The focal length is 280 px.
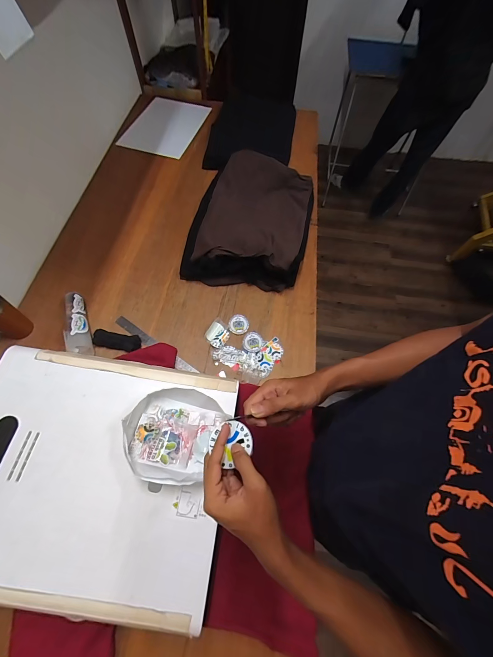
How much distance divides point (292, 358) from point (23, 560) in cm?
67.0

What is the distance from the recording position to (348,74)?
1998mm

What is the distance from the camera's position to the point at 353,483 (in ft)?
1.199

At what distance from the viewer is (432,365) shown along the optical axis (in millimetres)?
359

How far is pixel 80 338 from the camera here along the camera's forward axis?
0.750 metres

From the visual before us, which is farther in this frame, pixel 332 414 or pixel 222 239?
pixel 222 239

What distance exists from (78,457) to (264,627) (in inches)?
18.23

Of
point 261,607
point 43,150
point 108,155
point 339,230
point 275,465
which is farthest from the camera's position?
point 339,230

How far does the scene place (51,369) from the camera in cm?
57.3

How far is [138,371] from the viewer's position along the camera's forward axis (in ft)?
1.913

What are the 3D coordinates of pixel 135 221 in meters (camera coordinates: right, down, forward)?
(-0.403, -0.389, 1.001)

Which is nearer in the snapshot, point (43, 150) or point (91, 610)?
point (91, 610)

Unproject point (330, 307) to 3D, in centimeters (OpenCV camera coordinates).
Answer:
(54.7, -13.9, 180.2)

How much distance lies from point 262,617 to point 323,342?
4.343 feet

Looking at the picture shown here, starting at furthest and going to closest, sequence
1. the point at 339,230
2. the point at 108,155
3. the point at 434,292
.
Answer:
the point at 339,230 > the point at 434,292 > the point at 108,155

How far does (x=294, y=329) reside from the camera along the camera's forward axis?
32.85 inches

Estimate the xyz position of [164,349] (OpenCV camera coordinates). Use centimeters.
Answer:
(-22.9, 5.9, 76.9)

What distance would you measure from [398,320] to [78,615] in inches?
75.03

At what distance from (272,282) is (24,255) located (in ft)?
2.642

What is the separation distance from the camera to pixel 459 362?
0.312m

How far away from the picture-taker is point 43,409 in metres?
0.539

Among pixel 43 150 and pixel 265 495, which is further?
pixel 43 150

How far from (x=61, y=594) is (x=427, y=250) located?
256.0 centimetres
